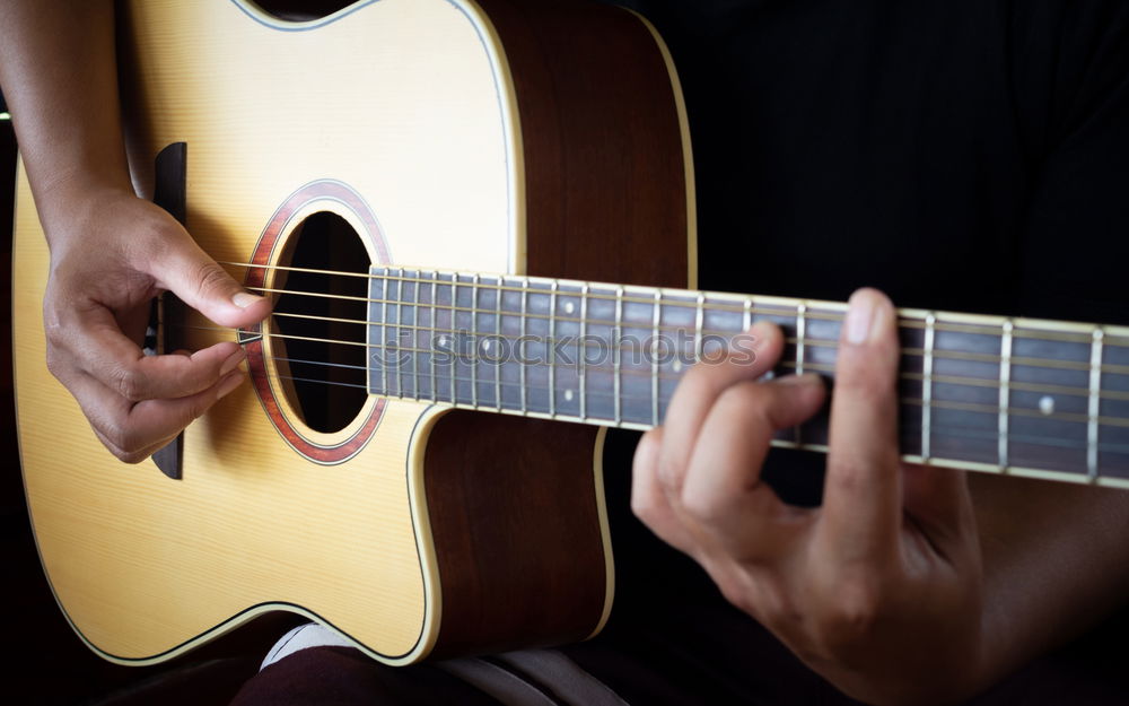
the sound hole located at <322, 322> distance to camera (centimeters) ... 59
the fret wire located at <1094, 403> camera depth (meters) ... 0.32
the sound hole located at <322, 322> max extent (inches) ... 4
